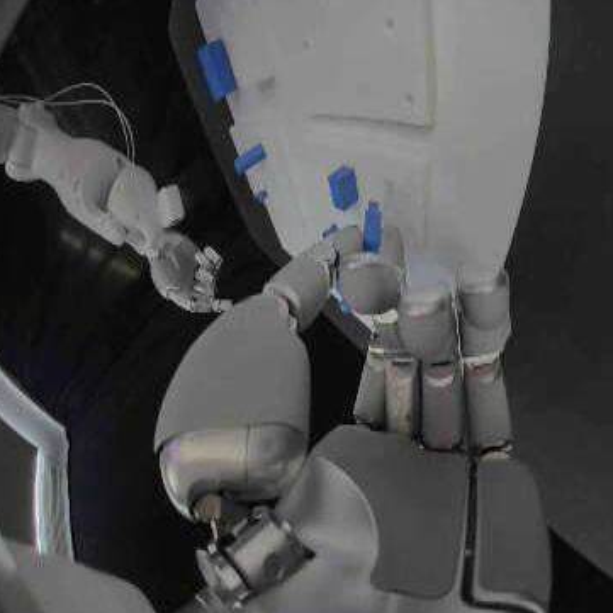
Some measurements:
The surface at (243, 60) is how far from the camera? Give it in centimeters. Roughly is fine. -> 18 cm
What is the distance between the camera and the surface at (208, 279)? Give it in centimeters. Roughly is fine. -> 39 cm
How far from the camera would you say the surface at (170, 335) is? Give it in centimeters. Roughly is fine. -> 92 cm
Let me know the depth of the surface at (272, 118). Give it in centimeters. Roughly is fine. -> 21 cm
